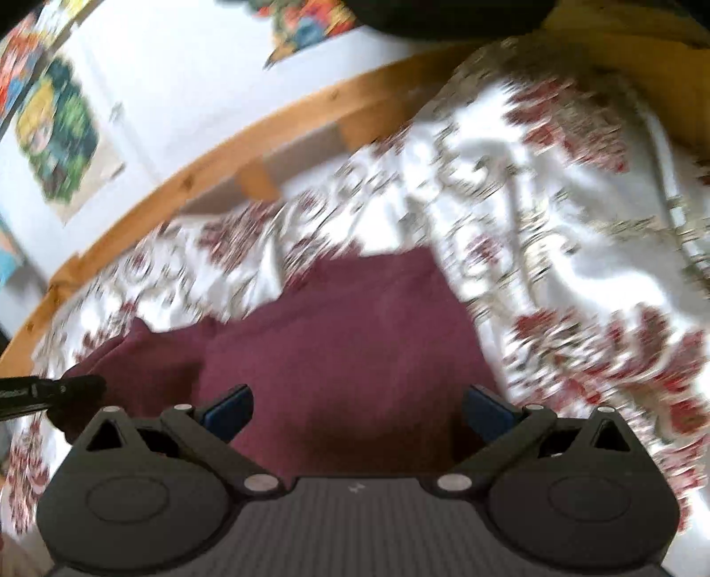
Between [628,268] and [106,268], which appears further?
[106,268]

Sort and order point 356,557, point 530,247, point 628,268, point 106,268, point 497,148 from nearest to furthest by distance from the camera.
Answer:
point 356,557, point 628,268, point 530,247, point 497,148, point 106,268

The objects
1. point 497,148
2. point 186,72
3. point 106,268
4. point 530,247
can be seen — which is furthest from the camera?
point 106,268

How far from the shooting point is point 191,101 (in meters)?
0.465

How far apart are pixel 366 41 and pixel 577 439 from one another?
0.621m

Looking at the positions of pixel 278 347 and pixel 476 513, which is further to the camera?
pixel 278 347

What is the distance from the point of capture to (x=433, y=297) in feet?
0.895

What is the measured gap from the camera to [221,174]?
500 millimetres

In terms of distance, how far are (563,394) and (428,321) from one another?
123 mm

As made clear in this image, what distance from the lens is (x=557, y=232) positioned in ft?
0.772

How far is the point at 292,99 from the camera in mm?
490

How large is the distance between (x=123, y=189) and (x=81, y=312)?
0.929ft

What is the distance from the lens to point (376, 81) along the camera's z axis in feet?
1.414

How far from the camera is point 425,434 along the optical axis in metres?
0.208

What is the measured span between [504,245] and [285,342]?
0.230m

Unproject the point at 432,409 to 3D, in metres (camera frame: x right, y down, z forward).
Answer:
(0.051, 0.070, 0.218)

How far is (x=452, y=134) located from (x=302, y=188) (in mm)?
292

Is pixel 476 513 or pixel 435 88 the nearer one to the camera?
pixel 476 513

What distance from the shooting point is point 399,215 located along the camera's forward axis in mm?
344

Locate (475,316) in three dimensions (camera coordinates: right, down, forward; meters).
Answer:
(0.093, 0.007, 0.251)

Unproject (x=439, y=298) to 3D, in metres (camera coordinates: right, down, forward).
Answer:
(0.067, -0.008, 0.270)

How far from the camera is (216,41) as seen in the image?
1.313ft

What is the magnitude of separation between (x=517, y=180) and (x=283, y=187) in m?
0.405
